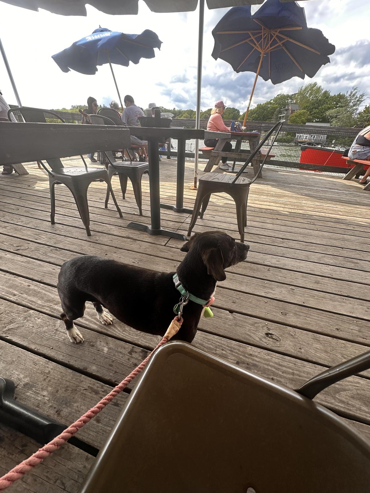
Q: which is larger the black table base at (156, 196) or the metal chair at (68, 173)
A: metal chair
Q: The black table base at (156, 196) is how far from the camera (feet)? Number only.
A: 5.5
